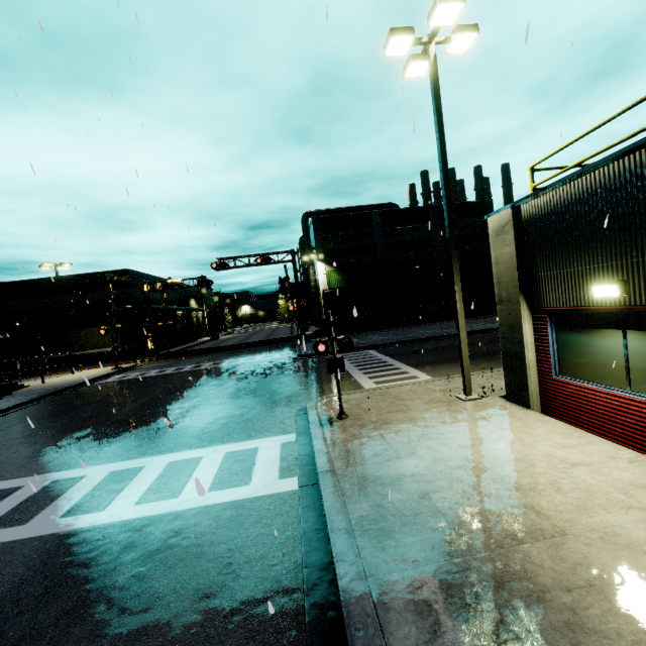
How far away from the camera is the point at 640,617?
287 centimetres

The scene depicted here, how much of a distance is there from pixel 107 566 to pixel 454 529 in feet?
16.3

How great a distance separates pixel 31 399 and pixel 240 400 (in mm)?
14285

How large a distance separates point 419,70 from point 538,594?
1224cm

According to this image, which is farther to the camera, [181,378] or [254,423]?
[181,378]

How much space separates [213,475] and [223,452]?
1185 mm

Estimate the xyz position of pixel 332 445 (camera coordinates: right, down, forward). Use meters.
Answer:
(0.21, 2.75, 7.23)

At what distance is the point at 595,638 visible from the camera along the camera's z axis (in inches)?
108

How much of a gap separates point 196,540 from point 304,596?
219 cm

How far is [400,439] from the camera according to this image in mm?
7102

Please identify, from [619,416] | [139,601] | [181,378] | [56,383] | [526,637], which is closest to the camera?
[526,637]

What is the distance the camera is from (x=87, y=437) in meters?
11.0

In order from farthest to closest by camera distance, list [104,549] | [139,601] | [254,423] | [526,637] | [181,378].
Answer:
1. [181,378]
2. [254,423]
3. [104,549]
4. [139,601]
5. [526,637]

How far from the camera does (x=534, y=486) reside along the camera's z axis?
4.90m

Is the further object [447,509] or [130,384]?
[130,384]

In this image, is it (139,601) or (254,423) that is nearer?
(139,601)

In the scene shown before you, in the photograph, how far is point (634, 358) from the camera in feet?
18.3

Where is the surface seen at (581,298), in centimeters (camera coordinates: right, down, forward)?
(504, -48, 629)

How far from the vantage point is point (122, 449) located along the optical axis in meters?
9.38

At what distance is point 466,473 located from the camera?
17.9 feet

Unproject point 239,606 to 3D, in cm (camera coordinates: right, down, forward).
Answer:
(-98, 332, 379)

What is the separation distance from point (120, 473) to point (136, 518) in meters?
2.46

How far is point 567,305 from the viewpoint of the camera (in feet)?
21.7
